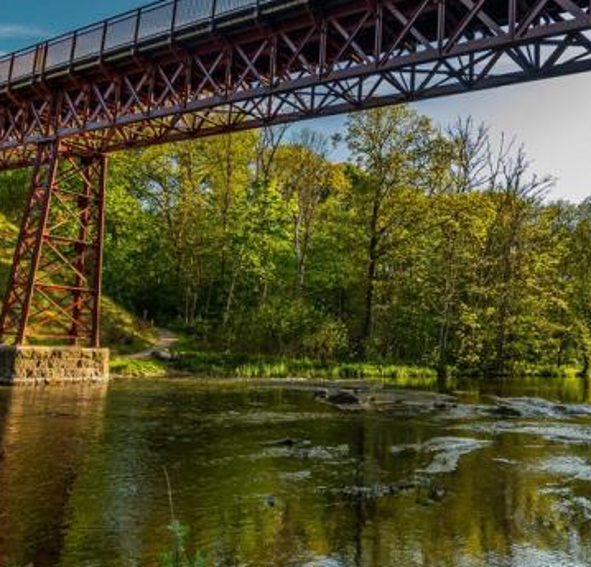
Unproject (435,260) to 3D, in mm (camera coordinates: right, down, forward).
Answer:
(7997, -1344, 36042)

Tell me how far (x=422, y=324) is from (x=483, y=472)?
26617 mm

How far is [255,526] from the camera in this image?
779 cm

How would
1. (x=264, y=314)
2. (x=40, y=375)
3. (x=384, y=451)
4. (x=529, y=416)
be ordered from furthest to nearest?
(x=264, y=314)
(x=40, y=375)
(x=529, y=416)
(x=384, y=451)

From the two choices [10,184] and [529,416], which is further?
[10,184]

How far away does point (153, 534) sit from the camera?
736 cm

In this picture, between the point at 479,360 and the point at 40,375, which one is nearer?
the point at 40,375

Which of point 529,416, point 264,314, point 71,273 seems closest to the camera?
point 529,416

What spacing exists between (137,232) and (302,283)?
11.4m

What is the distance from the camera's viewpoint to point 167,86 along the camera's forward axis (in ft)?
69.3

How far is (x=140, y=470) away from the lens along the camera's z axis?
10568mm

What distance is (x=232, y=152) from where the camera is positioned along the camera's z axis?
4240cm

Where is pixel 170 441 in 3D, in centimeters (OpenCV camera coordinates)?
(-250, 315, 1321)

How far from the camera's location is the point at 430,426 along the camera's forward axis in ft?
53.7

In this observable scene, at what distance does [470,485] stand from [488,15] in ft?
37.0

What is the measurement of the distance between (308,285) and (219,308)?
666 centimetres

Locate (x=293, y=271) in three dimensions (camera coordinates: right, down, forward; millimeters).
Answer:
(-79, -810, 42009)

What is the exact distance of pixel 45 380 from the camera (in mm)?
23244

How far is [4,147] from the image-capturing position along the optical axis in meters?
26.7

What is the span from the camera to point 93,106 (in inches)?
947

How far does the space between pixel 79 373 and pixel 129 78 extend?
11.0 m

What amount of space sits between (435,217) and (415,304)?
5.21m

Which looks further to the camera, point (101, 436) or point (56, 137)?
point (56, 137)
